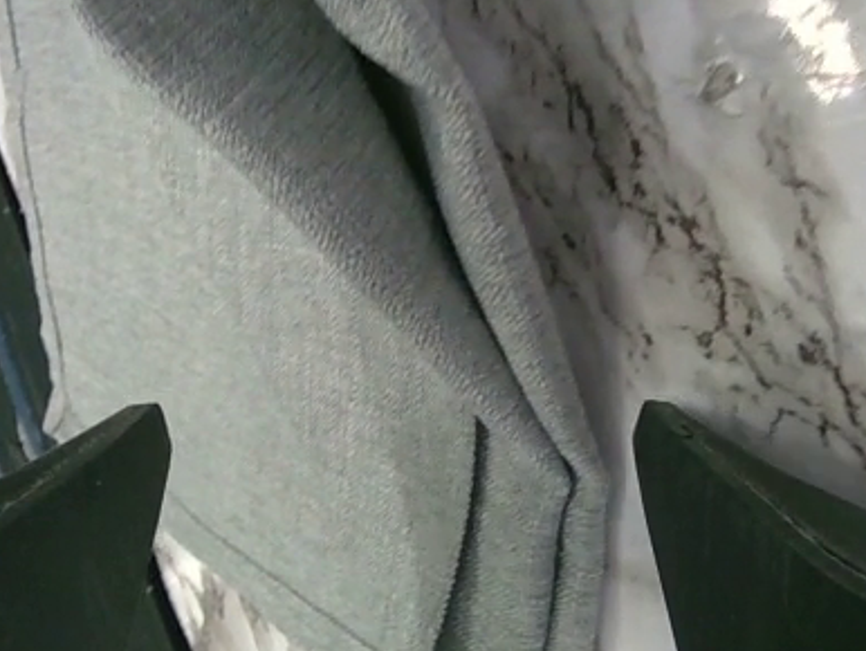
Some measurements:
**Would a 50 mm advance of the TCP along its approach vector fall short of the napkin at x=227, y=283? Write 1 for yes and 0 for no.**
1

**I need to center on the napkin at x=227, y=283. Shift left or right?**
Left

